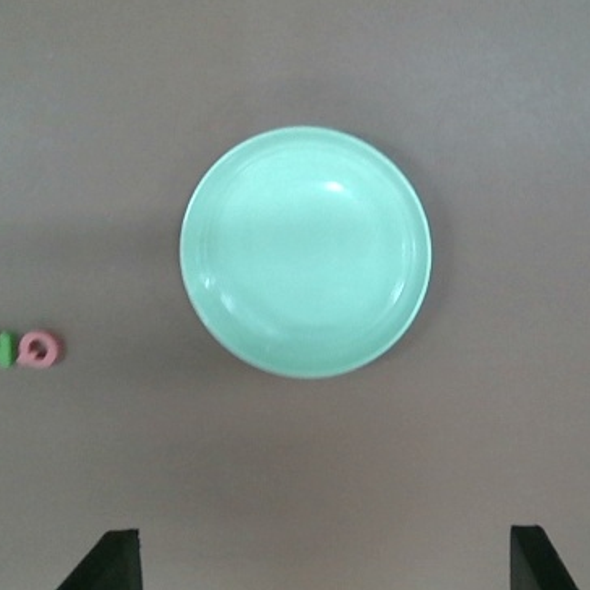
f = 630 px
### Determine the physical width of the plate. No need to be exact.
I'd estimate 0.20 m.

